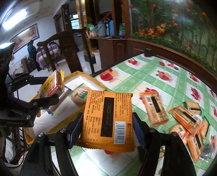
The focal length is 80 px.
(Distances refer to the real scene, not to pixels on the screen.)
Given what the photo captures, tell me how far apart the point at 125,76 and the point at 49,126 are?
34.7 cm

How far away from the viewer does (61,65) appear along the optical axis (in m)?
2.44

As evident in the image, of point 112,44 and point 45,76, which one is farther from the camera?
point 45,76

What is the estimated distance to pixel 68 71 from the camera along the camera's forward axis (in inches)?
79.25

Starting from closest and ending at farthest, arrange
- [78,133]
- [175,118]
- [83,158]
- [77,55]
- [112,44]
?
1. [78,133]
2. [83,158]
3. [175,118]
4. [77,55]
5. [112,44]

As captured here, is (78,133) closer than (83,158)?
Yes

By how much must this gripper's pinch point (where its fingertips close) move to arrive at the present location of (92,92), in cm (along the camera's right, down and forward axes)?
(-2.6, -3.5, 0.2)

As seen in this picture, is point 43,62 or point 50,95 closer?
point 50,95

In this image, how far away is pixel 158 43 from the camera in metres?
0.90

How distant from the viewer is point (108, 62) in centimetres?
164.2

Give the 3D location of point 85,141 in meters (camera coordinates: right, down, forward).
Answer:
(-0.028, 0.063, 0.088)

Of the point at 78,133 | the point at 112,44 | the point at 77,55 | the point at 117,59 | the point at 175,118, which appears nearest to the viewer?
the point at 78,133

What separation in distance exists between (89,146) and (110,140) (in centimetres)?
2.8

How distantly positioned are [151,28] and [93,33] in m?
1.19

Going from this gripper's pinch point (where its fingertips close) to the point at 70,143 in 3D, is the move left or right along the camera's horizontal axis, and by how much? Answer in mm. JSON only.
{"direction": "left", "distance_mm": 36}

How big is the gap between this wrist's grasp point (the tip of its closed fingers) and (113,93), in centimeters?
3.5

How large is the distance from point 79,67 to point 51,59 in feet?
0.88

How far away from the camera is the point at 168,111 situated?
8.28 inches

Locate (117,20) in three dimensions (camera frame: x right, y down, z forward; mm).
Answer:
(181, -1270, 1086)

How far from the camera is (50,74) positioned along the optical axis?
2073mm

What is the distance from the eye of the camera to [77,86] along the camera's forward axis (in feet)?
1.02

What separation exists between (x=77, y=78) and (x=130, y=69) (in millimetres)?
254

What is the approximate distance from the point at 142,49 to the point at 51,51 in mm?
2648

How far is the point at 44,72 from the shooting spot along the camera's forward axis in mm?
2249

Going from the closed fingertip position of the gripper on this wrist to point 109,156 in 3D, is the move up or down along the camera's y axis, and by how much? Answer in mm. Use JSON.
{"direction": "down", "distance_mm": 112}

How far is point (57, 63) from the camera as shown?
2442mm

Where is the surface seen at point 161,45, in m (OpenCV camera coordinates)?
(0.776, -0.667, 0.878)
